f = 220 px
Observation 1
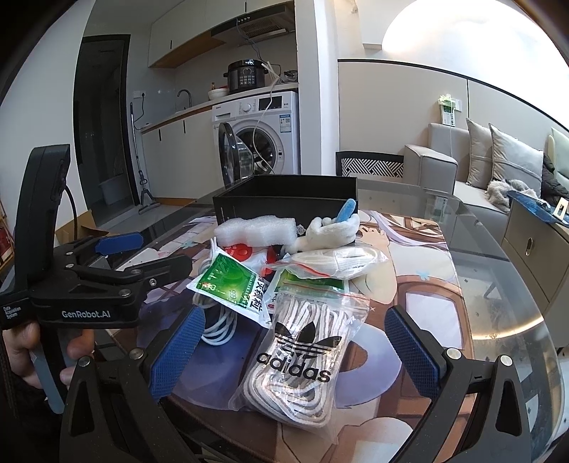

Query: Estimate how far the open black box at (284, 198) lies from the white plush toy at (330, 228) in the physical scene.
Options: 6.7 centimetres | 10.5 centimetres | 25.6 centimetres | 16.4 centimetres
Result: 6.7 centimetres
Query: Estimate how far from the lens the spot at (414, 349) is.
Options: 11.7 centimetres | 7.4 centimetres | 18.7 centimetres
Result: 7.4 centimetres
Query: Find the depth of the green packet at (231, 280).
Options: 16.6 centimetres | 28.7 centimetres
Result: 16.6 centimetres
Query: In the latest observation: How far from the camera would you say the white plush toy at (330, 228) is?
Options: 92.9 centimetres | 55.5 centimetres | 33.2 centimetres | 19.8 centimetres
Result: 19.8 centimetres
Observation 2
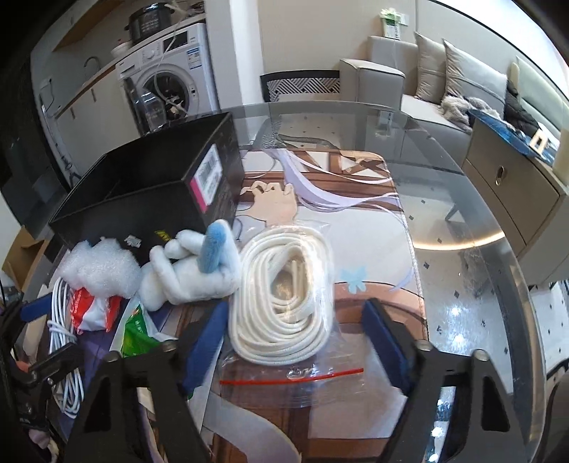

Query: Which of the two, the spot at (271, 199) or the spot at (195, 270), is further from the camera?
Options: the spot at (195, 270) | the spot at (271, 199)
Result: the spot at (271, 199)
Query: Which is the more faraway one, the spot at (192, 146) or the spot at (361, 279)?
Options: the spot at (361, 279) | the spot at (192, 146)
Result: the spot at (192, 146)
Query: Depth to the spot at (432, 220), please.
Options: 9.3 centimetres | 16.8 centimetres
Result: 16.8 centimetres
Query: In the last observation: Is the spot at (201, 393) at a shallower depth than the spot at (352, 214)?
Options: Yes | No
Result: Yes
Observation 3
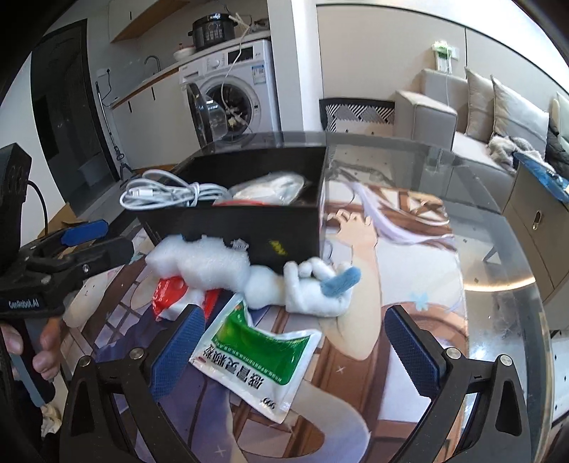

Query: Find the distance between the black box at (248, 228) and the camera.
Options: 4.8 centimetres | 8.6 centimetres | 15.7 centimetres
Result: 15.7 centimetres
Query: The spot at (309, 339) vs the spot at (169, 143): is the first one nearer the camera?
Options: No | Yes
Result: Yes
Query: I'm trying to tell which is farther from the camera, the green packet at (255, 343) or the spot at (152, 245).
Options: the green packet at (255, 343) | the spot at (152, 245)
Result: the spot at (152, 245)
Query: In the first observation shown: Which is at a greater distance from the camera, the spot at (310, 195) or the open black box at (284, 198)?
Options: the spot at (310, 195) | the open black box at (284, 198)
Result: the spot at (310, 195)
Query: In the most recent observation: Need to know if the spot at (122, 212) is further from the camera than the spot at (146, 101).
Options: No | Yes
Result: No
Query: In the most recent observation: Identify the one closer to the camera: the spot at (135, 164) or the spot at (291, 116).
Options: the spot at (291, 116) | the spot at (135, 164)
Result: the spot at (291, 116)
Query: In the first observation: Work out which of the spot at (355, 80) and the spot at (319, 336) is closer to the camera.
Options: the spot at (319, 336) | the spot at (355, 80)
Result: the spot at (319, 336)
